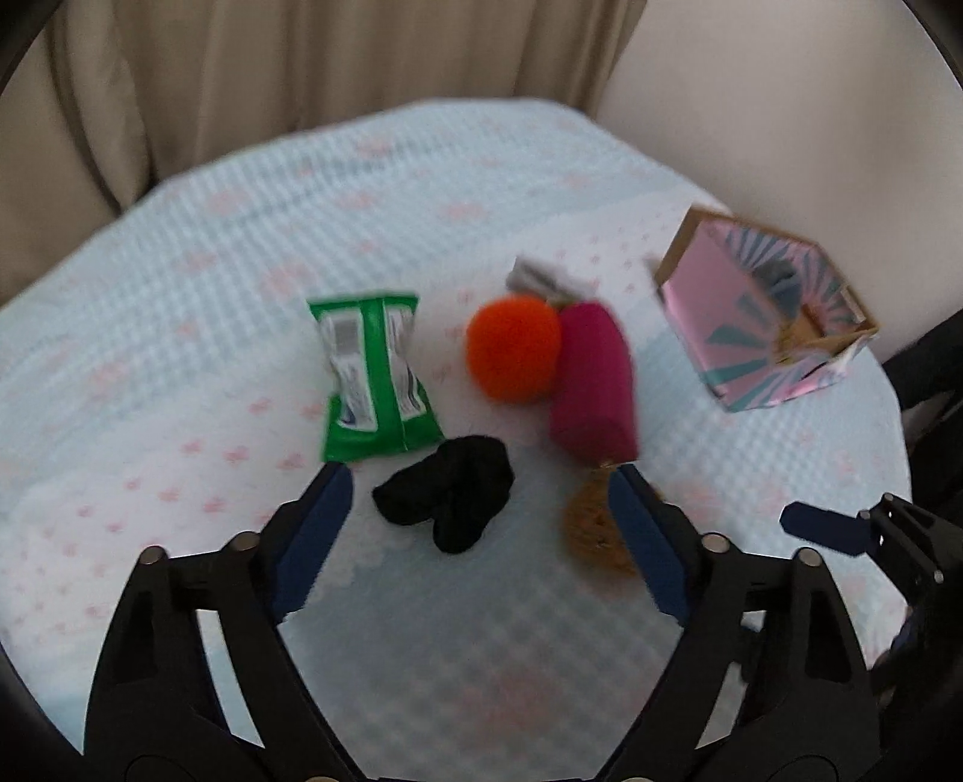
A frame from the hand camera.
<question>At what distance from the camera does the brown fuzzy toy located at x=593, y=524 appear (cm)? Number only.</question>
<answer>18.3</answer>
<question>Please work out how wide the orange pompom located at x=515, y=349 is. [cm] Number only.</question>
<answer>6.1</answer>
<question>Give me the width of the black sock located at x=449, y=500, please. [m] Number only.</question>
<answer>0.067</answer>
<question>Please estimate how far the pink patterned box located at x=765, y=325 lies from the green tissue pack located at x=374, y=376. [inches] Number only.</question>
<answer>11.2</answer>
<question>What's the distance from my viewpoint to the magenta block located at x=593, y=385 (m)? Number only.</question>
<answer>0.202</answer>
